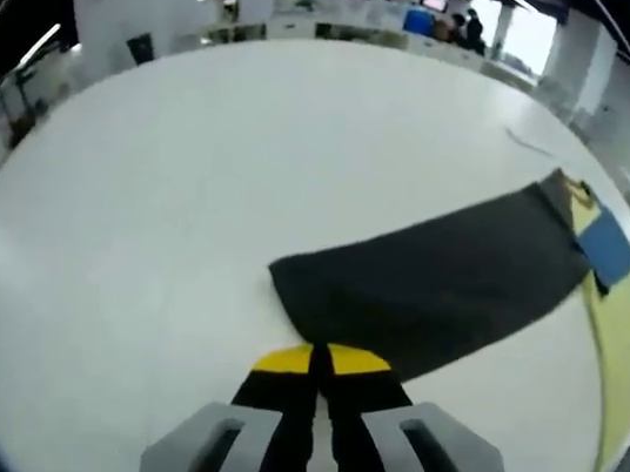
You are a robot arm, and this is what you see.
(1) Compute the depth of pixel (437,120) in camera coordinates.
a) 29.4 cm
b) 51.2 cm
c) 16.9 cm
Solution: a
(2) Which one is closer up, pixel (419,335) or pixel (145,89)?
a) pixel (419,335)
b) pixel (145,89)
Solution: a
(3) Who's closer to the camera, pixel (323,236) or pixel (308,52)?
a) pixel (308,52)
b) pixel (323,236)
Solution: b
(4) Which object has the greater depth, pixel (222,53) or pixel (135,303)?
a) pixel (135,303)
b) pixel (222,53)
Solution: b
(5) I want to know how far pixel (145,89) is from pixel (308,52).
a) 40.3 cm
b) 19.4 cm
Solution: a
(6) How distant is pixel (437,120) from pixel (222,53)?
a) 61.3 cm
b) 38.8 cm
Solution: a
